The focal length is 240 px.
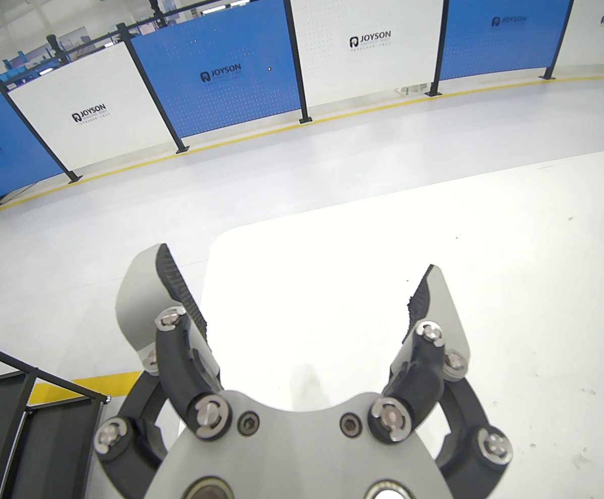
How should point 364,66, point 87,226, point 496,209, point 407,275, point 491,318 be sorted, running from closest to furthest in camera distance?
point 491,318 < point 407,275 < point 496,209 < point 87,226 < point 364,66

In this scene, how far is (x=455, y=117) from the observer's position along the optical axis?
2.090 meters

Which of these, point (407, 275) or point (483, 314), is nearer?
point (483, 314)

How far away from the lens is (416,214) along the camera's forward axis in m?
0.394

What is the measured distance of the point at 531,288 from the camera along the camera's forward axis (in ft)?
0.908

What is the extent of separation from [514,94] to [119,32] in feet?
11.794

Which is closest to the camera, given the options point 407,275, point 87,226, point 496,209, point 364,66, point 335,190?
point 407,275

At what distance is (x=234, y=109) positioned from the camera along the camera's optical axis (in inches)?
90.07

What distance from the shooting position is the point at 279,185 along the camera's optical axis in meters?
1.805

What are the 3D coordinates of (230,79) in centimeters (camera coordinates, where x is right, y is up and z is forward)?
(-63.0, 150.9, 211.0)

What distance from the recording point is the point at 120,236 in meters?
1.720

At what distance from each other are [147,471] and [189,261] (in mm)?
1519

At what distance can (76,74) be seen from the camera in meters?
1.856

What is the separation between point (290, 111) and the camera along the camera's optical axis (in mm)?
2393

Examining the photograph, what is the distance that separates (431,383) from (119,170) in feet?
10.522

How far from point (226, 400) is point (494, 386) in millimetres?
274

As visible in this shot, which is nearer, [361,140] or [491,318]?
[491,318]

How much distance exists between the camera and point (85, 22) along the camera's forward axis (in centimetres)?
249.9

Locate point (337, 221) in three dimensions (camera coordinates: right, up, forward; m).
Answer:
(0.060, 0.047, 0.414)

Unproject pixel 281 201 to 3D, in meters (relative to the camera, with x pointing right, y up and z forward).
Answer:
(-0.138, 0.326, 1.669)

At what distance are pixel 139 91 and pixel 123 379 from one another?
2.315m

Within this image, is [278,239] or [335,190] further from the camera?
[335,190]

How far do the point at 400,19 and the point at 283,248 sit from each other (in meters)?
2.648
